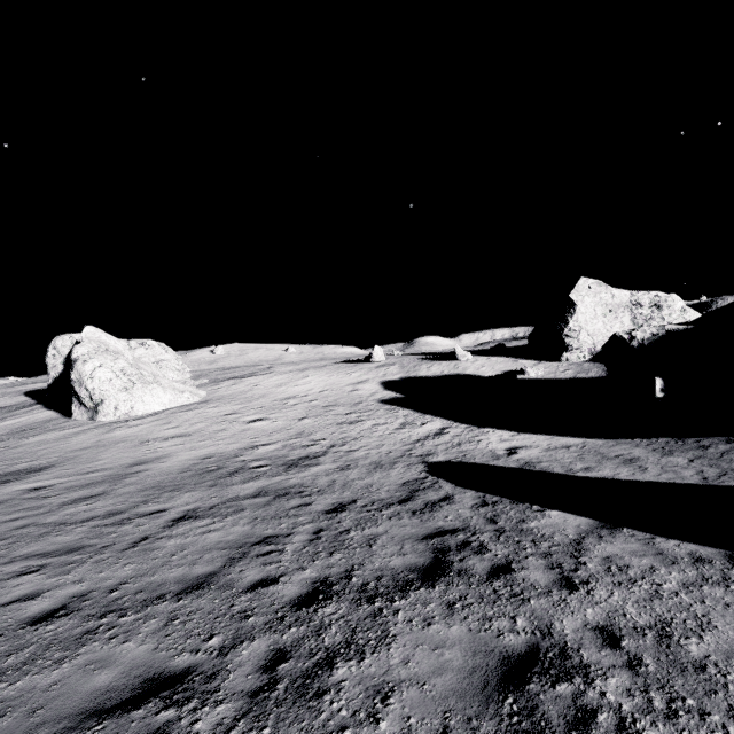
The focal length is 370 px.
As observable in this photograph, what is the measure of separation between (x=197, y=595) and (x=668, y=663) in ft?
21.2

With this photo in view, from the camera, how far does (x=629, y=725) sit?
3367mm

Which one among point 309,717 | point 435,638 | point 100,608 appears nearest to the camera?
point 309,717

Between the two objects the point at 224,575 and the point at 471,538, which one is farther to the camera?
the point at 471,538

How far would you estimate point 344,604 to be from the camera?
5.61m

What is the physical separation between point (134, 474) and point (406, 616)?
13257 millimetres

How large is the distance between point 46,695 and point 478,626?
515 cm

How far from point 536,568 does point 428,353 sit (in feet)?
131

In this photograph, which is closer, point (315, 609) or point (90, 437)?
point (315, 609)

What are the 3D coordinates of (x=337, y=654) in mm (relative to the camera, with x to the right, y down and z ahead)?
(-361, 3550, 4535)

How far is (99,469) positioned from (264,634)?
1420 cm

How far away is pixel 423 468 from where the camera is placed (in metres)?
13.8

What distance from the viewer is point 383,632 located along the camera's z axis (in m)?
4.90

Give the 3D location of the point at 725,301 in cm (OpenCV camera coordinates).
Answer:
(7330, -1349, 7506)

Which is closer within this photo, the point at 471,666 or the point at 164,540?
the point at 471,666

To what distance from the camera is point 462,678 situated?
4.03 meters

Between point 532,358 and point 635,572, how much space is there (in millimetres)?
32045

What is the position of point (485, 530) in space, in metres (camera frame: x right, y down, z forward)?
(2.66, 3.66, 8.21)

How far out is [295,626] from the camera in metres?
5.13

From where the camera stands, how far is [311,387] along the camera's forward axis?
3247 centimetres

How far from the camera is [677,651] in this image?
425 centimetres

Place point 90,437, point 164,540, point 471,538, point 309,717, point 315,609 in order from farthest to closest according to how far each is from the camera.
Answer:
point 90,437 > point 164,540 > point 471,538 > point 315,609 > point 309,717

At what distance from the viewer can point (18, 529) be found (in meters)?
9.64
